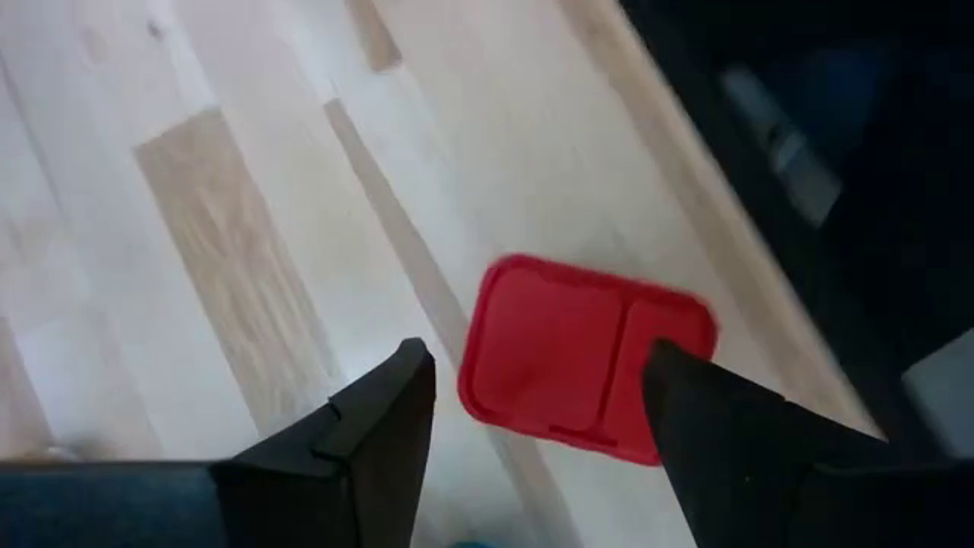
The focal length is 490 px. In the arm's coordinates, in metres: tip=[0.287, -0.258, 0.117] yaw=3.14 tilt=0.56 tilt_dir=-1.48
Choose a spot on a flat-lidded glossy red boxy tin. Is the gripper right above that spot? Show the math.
Flat-lidded glossy red boxy tin: pixel (586, 355)
Where the gripper would land: (534, 369)
Error right in the picture ≈ 0.014 m
Error up in the picture ≈ 0.004 m
Picture right, in the arm's axes = (cos(yaw), sin(yaw)) = (cos(3.14), sin(3.14)) = (-1.000, 0.002)
Picture up, in the arm's axes = (-sin(yaw), cos(yaw)) = (-0.002, -1.000)
Move = error right × picture right + error up × picture up = 0.014 × (-1.000, 0.002) + 0.004 × (-0.002, -1.000) = (-0.014, -0.004) m
Target = tip + move = (0.287, -0.258) + (-0.014, -0.004) = (0.273, -0.262) m
Length of the move = √((-0.014)² + (-0.004)²) = 0.015 m
Lined up (within 0.02 m)? 0.015 < 0.02, so yes
